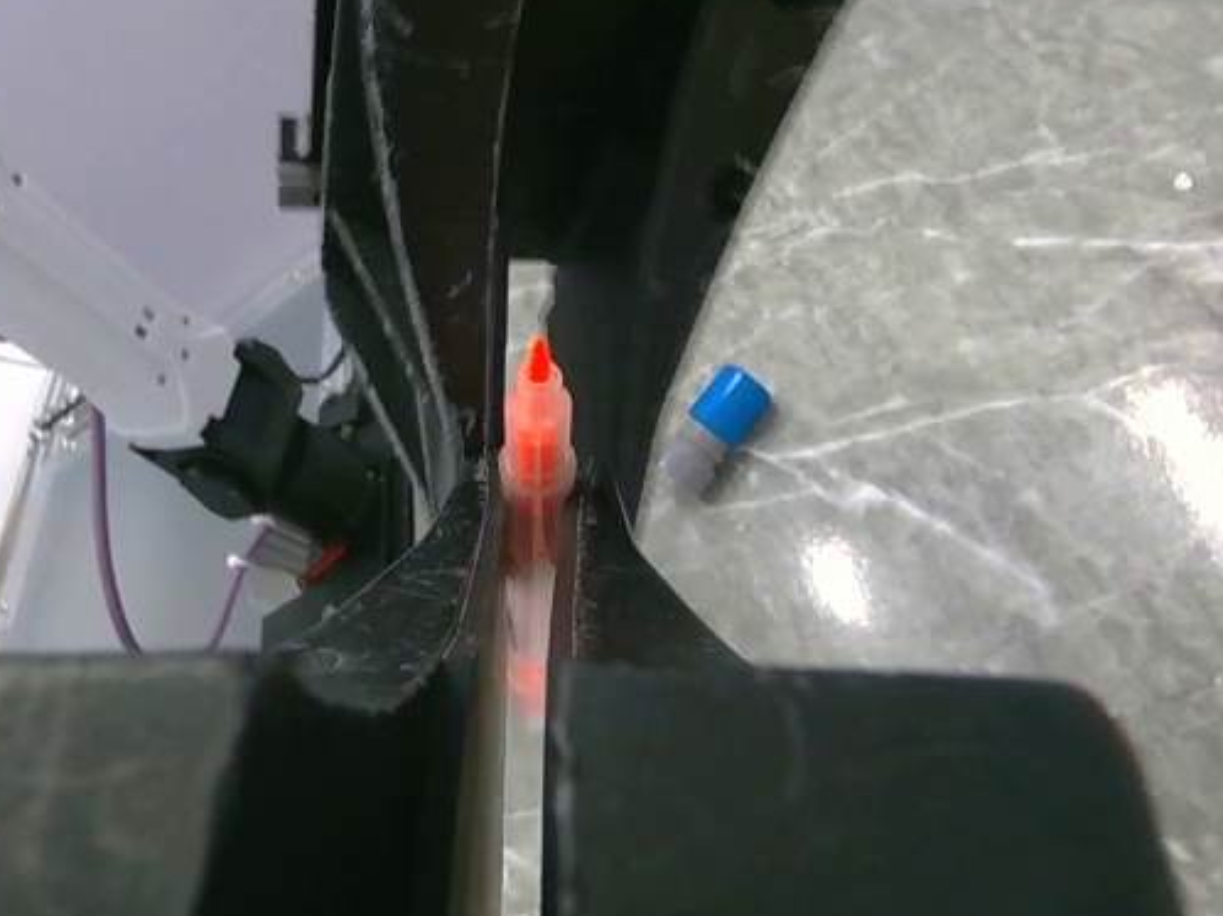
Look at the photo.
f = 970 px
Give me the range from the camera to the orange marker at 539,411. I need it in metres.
0.124 m, roughly.

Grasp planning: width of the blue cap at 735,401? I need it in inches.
Looks like 1.2 in.

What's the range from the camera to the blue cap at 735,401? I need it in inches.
Around 17.6 in.

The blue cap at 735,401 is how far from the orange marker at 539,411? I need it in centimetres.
It comes to 33.2 cm.

